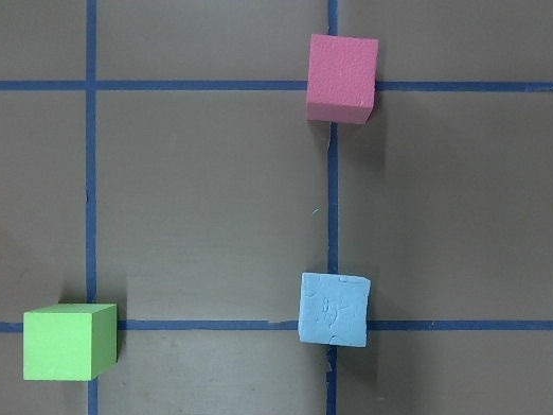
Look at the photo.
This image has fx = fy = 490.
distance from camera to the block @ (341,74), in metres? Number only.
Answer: 0.427
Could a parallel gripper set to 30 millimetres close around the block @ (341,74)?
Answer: no
